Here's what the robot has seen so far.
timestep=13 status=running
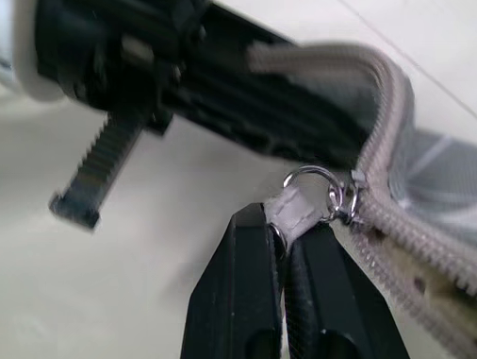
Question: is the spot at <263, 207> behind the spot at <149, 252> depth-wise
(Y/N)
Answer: N

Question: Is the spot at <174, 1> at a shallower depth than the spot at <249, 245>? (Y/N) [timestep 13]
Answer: N

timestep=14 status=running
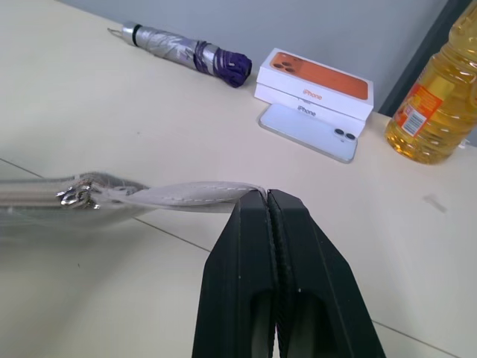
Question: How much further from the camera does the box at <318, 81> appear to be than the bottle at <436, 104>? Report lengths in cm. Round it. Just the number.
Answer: 6

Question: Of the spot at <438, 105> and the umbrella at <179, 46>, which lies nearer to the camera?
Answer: spot at <438, 105>

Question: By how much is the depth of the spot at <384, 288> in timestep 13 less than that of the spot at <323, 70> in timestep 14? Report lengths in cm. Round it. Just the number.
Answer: 43

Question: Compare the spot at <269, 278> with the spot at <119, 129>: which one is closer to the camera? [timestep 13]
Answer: spot at <269, 278>

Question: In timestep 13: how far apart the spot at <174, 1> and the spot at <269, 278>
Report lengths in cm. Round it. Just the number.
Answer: 7

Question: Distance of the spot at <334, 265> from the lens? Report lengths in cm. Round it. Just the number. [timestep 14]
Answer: 6

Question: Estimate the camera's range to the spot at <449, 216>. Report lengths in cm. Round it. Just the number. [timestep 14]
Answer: 39

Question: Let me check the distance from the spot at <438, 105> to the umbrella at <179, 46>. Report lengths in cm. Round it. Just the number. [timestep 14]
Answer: 42

